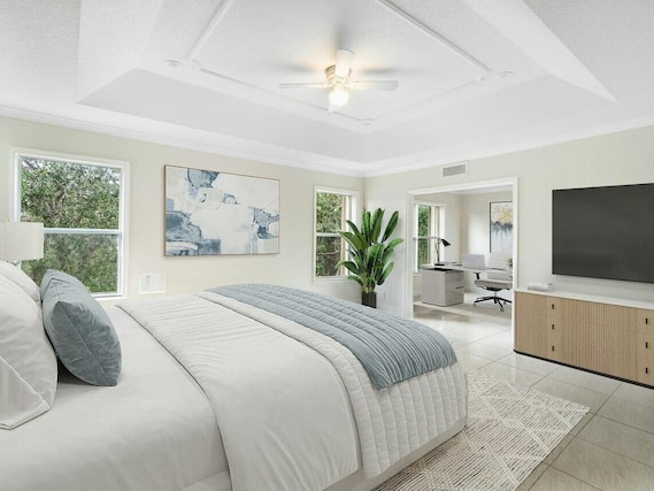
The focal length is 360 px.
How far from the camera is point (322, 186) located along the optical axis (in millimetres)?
5613

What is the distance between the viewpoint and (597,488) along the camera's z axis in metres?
1.84

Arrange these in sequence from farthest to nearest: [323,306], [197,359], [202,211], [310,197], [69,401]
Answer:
[310,197], [202,211], [323,306], [197,359], [69,401]

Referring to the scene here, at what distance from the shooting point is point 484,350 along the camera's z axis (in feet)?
13.4

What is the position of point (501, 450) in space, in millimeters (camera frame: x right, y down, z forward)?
(1029, 1206, 2129)

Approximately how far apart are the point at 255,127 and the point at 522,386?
353 cm

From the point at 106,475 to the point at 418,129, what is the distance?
3.95 metres

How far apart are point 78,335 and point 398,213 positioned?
4.89m

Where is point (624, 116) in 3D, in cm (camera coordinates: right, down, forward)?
(275, -119, 336)

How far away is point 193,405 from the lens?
4.09 feet

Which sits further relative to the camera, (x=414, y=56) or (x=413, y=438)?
(x=414, y=56)

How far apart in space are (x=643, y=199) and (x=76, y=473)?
14.6 ft

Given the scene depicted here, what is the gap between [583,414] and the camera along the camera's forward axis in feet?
8.49

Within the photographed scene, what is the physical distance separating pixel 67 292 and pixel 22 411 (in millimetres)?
574

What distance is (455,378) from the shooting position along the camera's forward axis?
2063mm

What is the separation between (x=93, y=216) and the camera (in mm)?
3744

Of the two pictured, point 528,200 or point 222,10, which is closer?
point 222,10

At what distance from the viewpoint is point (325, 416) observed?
1449 mm

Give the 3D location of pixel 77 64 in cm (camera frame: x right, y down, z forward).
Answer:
(-174, -126, 246)

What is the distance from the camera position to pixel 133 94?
2996 millimetres

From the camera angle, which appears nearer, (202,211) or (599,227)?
(599,227)

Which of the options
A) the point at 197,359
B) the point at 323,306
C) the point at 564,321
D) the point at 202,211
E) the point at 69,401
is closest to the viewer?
the point at 69,401

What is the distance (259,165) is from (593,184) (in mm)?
3867
